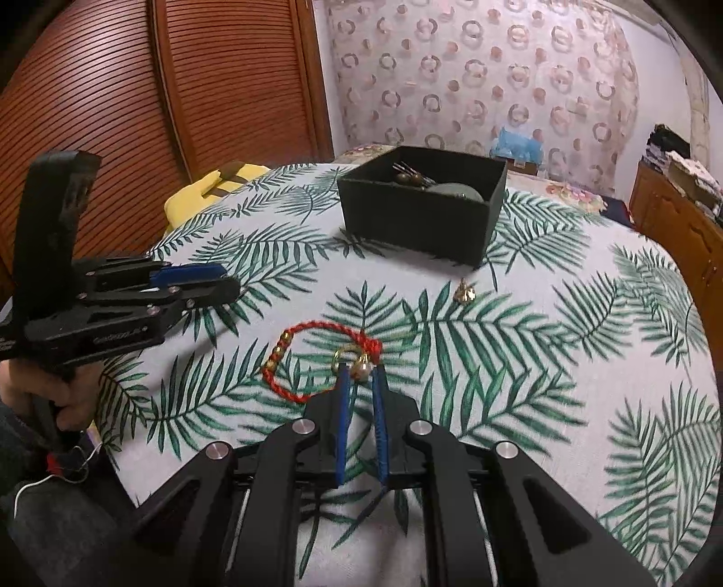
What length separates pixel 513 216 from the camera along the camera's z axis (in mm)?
259

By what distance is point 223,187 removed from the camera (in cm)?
64.6

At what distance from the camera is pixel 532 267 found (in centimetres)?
20.0

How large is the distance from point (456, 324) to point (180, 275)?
19.3 centimetres

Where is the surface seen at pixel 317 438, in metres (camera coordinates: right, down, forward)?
(-0.013, 0.041, 0.078)

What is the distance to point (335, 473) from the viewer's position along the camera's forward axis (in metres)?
0.068

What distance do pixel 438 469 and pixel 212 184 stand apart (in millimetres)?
797

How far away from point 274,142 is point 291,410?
121.1 centimetres

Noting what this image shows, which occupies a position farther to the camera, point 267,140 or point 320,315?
point 267,140

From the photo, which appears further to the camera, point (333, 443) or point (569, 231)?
point (569, 231)

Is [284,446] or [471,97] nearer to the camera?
[284,446]

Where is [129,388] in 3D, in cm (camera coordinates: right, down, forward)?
(-18.1, 6.5, 15.5)

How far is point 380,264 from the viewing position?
0.727 ft

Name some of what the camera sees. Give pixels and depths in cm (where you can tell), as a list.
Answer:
- small gold charm (466,294): 18.4 cm
- black box (420,217): 20.2 cm
- gold pearl ring (357,364)

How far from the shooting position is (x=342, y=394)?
0.325 ft

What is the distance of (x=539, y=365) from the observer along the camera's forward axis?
13.9 cm

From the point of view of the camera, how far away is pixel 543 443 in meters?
0.107

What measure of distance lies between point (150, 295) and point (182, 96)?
0.937m
